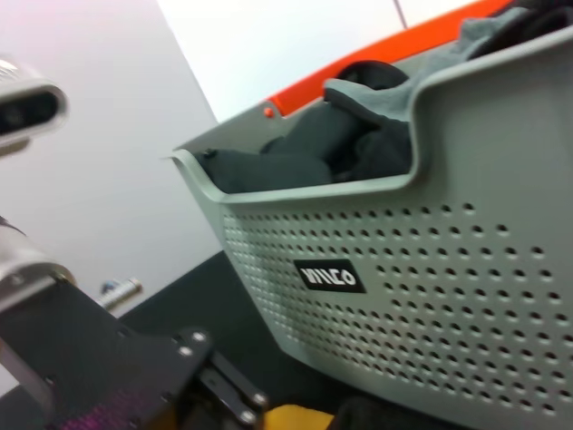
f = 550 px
Prompt: Camera-to-grey storage box at 432,297 range (cm)? Leave out the unit.
Response: 25.9

Prompt: If I'm looking through this camera, how far away is the spot at pixel 424,275 (cm)? Leave out the unit.
Response: 25.4

Prompt: What's the camera's distance to the spot at pixel 427,134 (cm)? Leave out the unit.
Response: 20.3

Prompt: From this vantage point, how far off is the spot at pixel 250,289 (cm)? Leave out the unit.
Response: 43.3

Prompt: Check which of the spot at pixel 387,164 and the spot at pixel 49,177 is farther from the camera.
Response: spot at pixel 49,177

Prompt: Compute the depth of the spot at pixel 442,43 in camera coordinates. I need it in cm. Leave out the unit.
Response: 46.6

Prompt: how about the spot at pixel 215,100, is it farther than 200 centimetres from the camera
Response: no

Prompt: How far is the grey storage box at 432,297 to the spot at pixel 387,164 (cm)? Leave out the unit.
Response: 6.7

